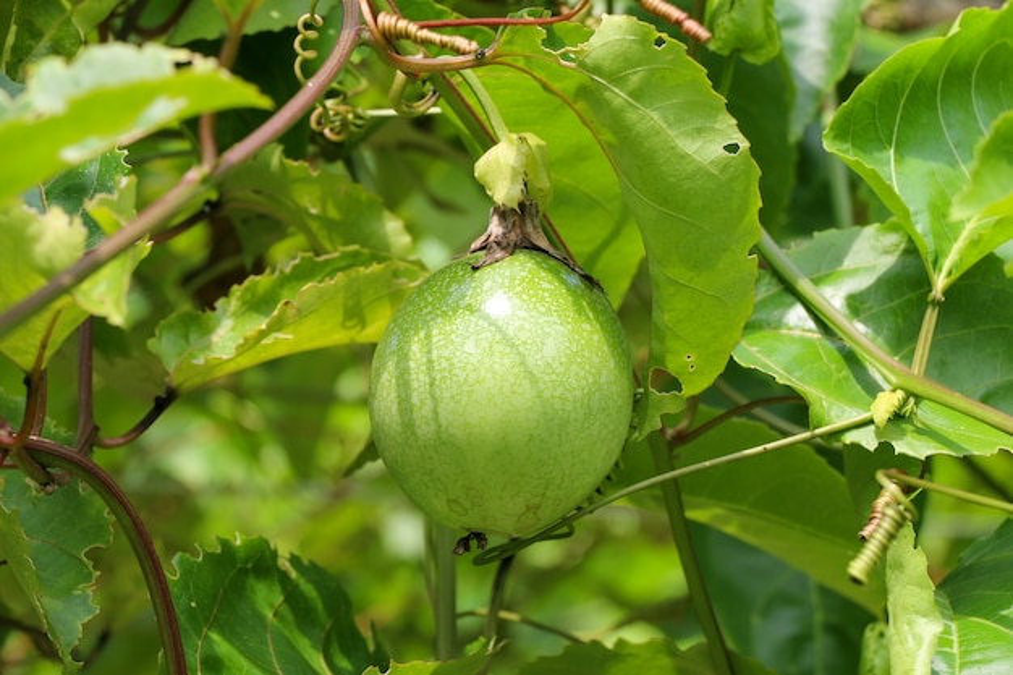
[request] Width of the green passion fruit located at (502, 394) please. Measure in cm.
[reply] Approximately 6.2 centimeters.
[request] The green stem located at (665, 478) is how far from the camera (cm)?
[reply] Approximately 50.1 centimeters.
[request] How far is it from the leaf with holes located at (654, 175) over to the background leaf located at (283, 314) (cm)?
[reply] Approximately 10.2 centimeters.
[request] Ignore everything else; how wide is the leaf with holes located at (654, 175) (cm)?
[reply] Approximately 4.6 centimeters.
[request] Between the background leaf located at (283, 314) and the green passion fruit located at (502, 394), which is further from where the shot was taken?
[reply] The background leaf.
